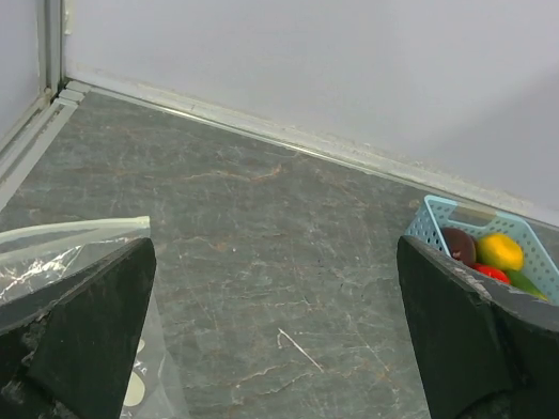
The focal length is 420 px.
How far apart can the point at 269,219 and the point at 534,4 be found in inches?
20.62

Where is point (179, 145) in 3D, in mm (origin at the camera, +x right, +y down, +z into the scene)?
(-162, -102, 668)

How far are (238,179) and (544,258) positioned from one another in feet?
1.629

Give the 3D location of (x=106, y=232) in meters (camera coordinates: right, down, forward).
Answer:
(-0.200, 0.026, 0.483)

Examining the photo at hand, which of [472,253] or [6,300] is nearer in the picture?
[6,300]

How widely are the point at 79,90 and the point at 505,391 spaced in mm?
760

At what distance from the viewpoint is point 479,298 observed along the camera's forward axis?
9.2 cm

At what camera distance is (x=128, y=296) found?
12.5 cm

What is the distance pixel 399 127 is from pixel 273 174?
27.2 cm

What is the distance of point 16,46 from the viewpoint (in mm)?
578

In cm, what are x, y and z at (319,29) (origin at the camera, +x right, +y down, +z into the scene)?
(6.3, -28.9, 65.7)

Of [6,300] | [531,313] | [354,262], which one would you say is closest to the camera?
[531,313]

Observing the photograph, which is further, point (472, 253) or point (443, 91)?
point (443, 91)

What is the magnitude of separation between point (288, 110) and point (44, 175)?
417 mm

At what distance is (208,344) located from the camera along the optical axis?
458mm

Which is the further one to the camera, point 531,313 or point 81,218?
point 81,218

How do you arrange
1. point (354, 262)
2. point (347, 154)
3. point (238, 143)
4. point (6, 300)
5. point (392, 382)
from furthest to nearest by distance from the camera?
1. point (347, 154)
2. point (238, 143)
3. point (354, 262)
4. point (392, 382)
5. point (6, 300)

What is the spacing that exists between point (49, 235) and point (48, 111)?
10.74 inches

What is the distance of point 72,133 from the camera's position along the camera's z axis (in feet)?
1.991

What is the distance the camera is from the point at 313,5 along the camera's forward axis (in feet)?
2.071

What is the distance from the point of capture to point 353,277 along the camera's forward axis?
59.7 centimetres

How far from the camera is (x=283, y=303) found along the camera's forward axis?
1.732 ft

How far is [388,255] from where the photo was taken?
654mm
